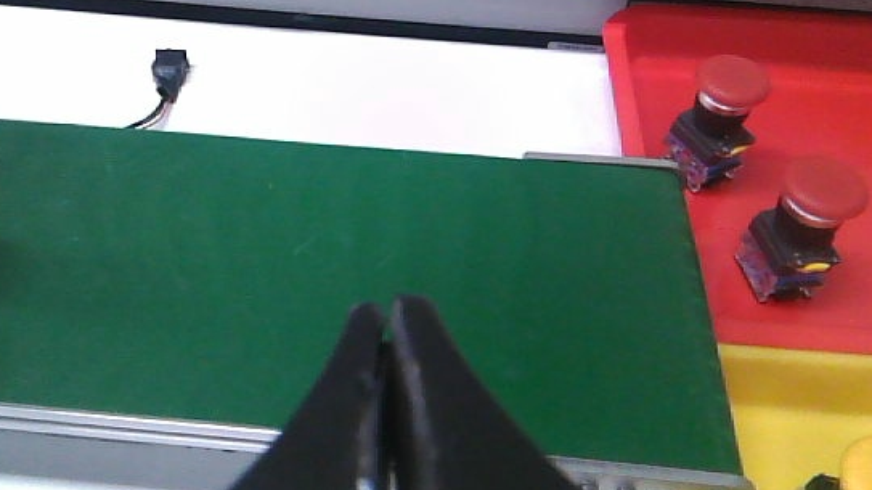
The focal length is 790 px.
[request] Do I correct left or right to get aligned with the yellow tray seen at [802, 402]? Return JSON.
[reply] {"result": "right"}
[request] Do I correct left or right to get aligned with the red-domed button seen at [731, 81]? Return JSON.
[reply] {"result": "right"}
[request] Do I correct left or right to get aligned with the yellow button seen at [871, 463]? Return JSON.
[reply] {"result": "right"}
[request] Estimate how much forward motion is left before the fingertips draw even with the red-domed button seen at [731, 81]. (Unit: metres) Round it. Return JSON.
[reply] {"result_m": 0.31}
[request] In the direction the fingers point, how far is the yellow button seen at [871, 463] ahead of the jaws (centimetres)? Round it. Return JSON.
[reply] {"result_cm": 13}
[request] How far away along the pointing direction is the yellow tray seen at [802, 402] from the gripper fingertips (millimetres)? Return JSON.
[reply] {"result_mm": 210}
